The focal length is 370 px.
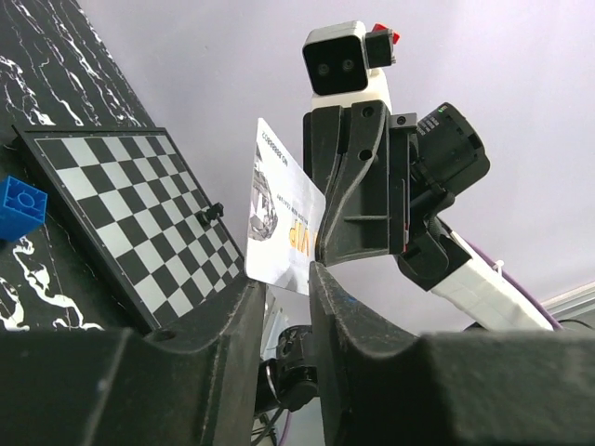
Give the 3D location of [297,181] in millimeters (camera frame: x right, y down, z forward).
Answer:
(3, -19, 154)

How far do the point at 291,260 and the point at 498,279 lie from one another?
12.99 inches

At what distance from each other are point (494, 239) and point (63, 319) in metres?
0.687

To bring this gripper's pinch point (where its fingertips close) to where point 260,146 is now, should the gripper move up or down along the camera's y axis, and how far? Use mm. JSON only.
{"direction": "up", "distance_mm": 45}

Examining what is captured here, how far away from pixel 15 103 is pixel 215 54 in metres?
0.360

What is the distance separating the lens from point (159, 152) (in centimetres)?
58.6

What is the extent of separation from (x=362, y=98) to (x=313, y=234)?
134 mm

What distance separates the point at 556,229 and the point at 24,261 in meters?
0.797

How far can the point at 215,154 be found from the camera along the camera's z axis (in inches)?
27.36

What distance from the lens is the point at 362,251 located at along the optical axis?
22.2cm

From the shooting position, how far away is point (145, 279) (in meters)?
0.410

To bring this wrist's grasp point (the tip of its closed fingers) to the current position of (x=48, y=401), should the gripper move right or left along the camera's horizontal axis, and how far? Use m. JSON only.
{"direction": "left", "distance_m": 0.018}

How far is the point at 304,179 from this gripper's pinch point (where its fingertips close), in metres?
0.042

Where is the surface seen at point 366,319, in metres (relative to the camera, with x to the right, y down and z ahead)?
(0.018, 0.022, 0.087)

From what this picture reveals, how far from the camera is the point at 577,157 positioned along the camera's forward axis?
615 millimetres

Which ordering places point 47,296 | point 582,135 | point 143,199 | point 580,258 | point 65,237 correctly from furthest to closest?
point 580,258
point 582,135
point 143,199
point 65,237
point 47,296

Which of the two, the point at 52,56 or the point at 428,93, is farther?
the point at 428,93

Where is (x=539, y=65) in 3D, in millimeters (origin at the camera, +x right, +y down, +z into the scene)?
(403, -260, 582)

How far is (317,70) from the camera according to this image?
259mm

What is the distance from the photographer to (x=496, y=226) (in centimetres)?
67.0

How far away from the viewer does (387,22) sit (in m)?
0.602

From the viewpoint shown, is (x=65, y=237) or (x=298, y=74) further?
(x=298, y=74)

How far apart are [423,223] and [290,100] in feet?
1.363

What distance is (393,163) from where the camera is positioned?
9.94 inches

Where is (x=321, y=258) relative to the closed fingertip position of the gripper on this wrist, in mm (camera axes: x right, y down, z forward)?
(17, -2, 27)

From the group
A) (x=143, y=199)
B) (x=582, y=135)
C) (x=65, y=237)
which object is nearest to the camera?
(x=65, y=237)

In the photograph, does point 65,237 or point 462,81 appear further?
point 462,81
